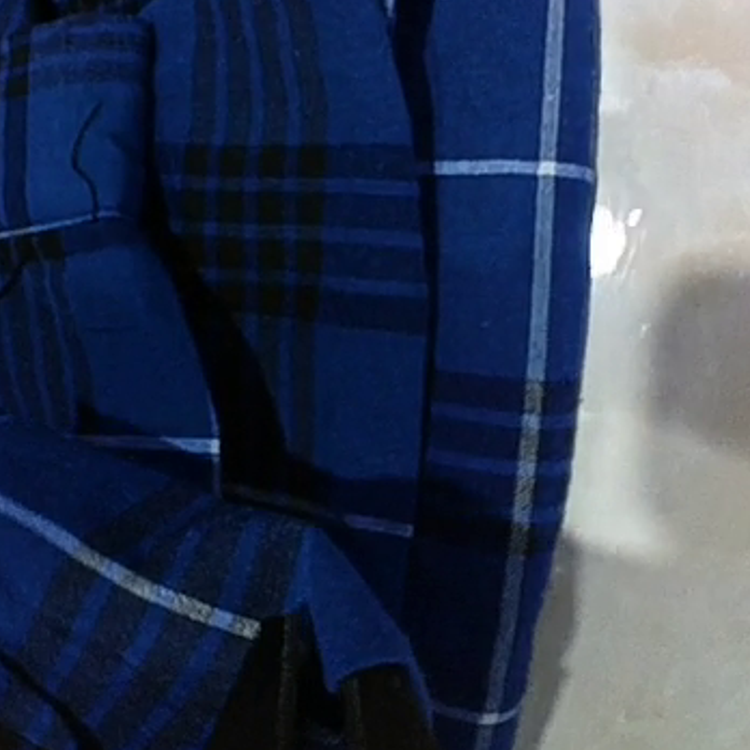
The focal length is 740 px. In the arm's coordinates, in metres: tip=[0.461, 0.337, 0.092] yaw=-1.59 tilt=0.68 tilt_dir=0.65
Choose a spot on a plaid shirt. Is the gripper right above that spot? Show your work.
Plaid shirt: pixel (231, 123)
Where the gripper would land: (450, 531)
Gap right in the picture ≈ -0.043 m
Gap up in the picture ≈ 0.091 m
Picture right, in the arm's axes = (cos(yaw), sin(yaw)) = (cos(-1.59), sin(-1.59)) = (-0.019, -1.000)
Picture up, in the arm's axes = (-sin(yaw), cos(yaw)) = (1.000, -0.019)
Move = gap right · picture right + gap up · picture up = -0.043 · (-0.019, -1.000) + 0.091 · (1.000, -0.019) = (0.092, 0.041) m
Target = tip + move = (0.461, 0.337) + (0.092, 0.041) = (0.553, 0.378) m
Distance to move = √(0.092² + 0.041²) = 0.101 m
Lined up (within 0.02 m)? 0.101 ≥ 0.02, so no
